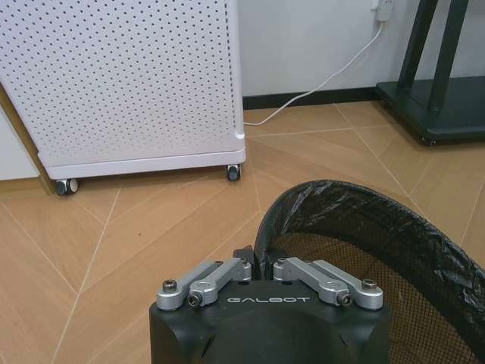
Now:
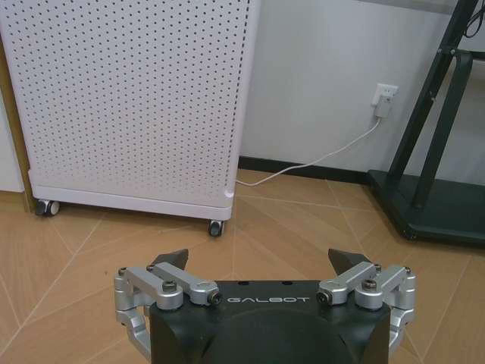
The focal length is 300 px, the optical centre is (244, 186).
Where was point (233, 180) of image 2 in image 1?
[241, 120]
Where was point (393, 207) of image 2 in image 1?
[409, 116]
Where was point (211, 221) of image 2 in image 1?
[228, 166]
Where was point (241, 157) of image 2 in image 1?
[245, 97]
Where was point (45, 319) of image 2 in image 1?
[97, 284]
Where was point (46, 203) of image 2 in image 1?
[64, 182]
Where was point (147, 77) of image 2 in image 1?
[128, 27]
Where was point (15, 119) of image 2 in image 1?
[8, 103]
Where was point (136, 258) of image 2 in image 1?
[165, 216]
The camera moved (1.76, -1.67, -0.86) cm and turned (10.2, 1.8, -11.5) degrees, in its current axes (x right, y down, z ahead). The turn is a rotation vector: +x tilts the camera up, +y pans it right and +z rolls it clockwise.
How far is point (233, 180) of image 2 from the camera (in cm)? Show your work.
Same point in image 1: (241, 120)
Lens distortion: small
Without the rotation = (241, 120) rotated by (-10.2, -1.8, 11.5) degrees = (239, 174)
Parallax in x = 239 - 233 = 6 px, too small to triangulate
Estimated depth ~ 81.5 cm
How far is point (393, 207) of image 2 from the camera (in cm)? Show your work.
Same point in image 1: (409, 116)
Lens distortion: small
Without the rotation = (409, 116) rotated by (-10.2, -1.8, 11.5) degrees = (400, 203)
Parallax in x = 400 - 393 = 7 px, too small to triangulate
Estimated depth ~ 104.0 cm
